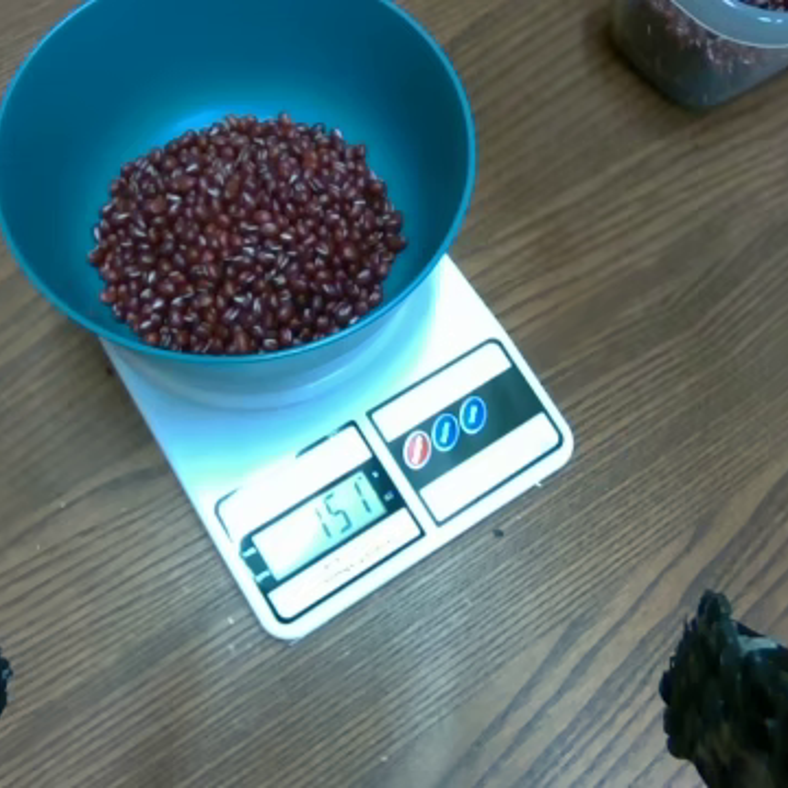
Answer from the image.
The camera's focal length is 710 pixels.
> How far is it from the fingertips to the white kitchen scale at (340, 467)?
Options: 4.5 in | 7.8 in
7.8 in
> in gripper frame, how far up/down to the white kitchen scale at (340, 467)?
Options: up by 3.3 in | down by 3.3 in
down by 3.3 in
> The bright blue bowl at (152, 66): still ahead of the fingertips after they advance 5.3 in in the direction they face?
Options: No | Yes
Yes
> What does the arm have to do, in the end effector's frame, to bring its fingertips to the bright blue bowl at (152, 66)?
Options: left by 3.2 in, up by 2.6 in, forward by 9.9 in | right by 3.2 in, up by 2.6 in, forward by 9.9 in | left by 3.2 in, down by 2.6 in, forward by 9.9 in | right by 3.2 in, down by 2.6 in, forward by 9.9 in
left by 3.2 in, up by 2.6 in, forward by 9.9 in
